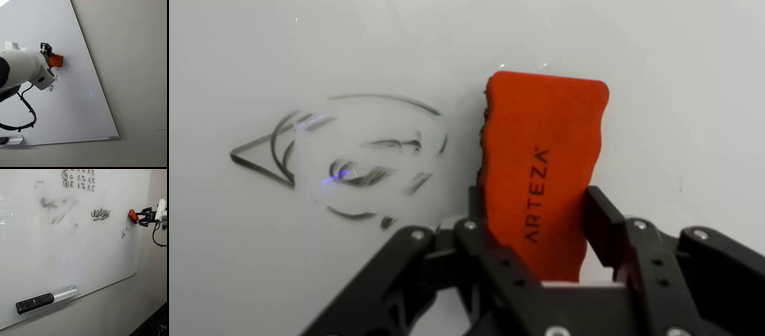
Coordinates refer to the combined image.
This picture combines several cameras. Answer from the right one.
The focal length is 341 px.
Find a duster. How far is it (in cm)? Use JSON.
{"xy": [543, 120], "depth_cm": 14.8}
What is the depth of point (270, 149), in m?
0.207
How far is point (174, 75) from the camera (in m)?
0.200
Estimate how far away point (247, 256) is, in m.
0.217
